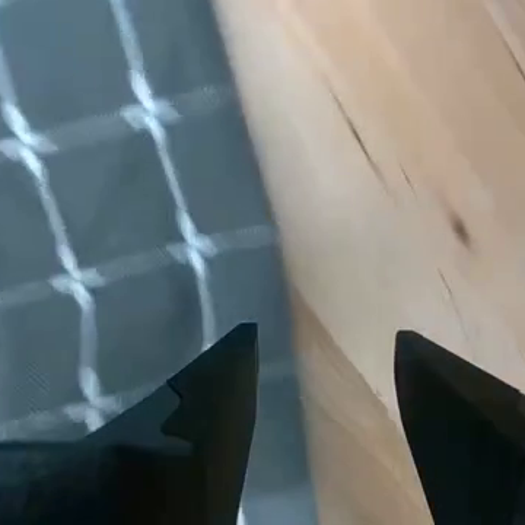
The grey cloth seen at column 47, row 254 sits 3 in from the gripper's fingertips.
